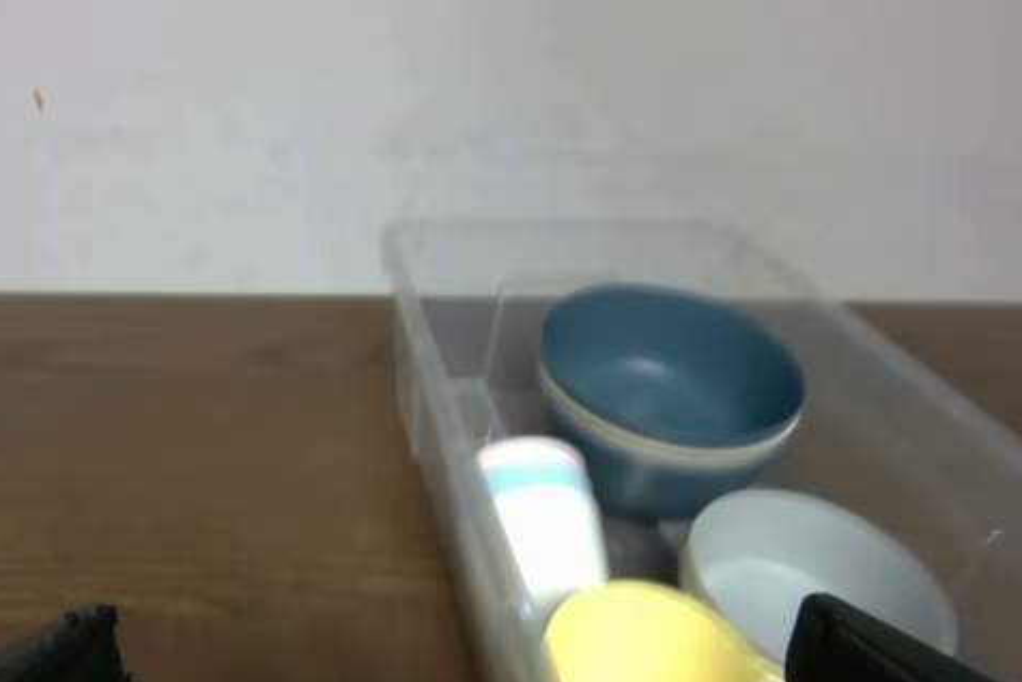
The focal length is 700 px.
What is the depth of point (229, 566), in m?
0.40
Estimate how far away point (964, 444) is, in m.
0.35
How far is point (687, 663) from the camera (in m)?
0.26
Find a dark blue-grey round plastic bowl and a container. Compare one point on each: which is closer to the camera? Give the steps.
Dark blue-grey round plastic bowl: pixel (674, 366), depth ≈ 49.7 cm
Container: pixel (898, 452), depth ≈ 38.9 cm
Depths: 38.9 < 49.7
Closer to the camera: container
